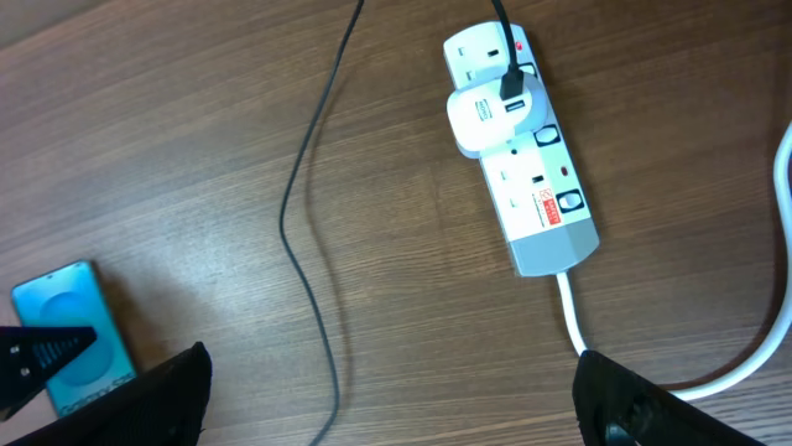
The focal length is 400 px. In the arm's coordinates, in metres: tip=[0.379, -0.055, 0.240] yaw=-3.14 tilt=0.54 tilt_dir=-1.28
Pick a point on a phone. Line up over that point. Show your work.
Phone: pixel (58, 299)
Where the gripper would land: (443, 289)
Offset right in the picture ≈ -0.377 m
Offset up in the picture ≈ -0.018 m
Picture right, in the arm's axes = (cos(yaw), sin(yaw)) = (cos(-3.14), sin(-3.14)) = (-1.000, -0.002)
Picture up, in the arm's axes = (-sin(yaw), cos(yaw)) = (0.002, -1.000)
Move = offset right × picture right + offset up × picture up = -0.377 × (-1.000, -0.002) + (-0.018) × (0.002, -1.000) = (0.377, 0.019) m
Target = tip + move = (0.379, -0.055) + (0.377, 0.019) = (0.756, -0.036) m
Length of the move = √(0.377² + 0.019²) = 0.377 m
Lined up to begin with (within 0.02 m)? 0.377 ≥ 0.02, so no
